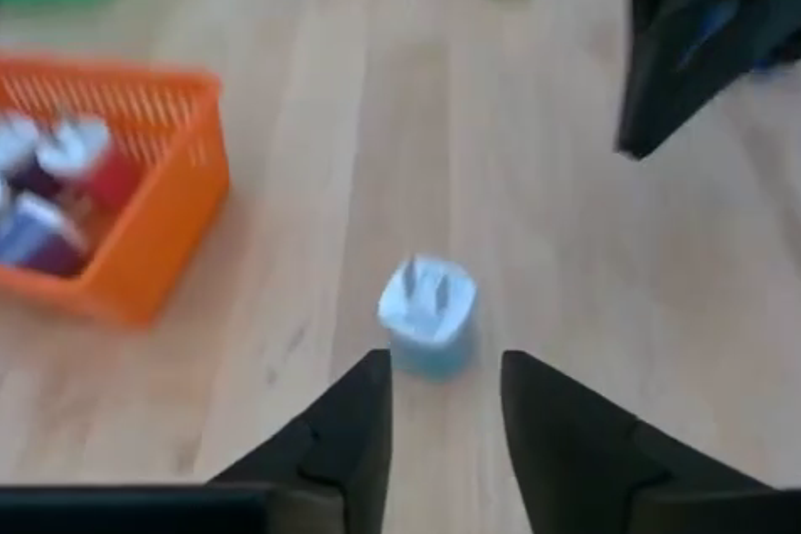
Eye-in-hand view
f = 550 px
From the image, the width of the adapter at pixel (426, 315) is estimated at 0.032 meters.
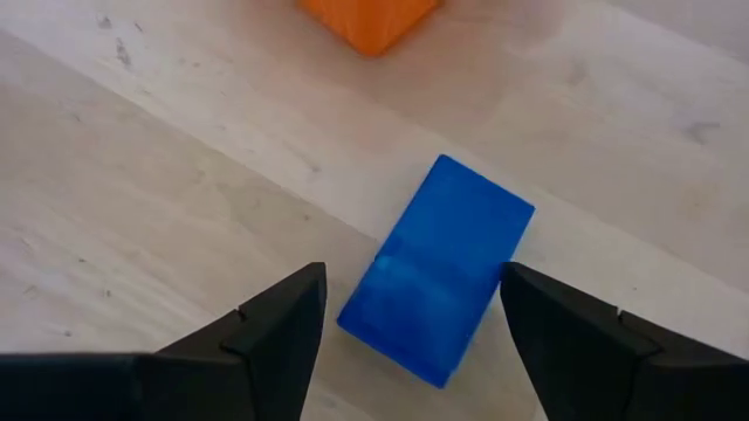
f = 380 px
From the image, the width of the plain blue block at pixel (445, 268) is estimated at 0.034 meters.
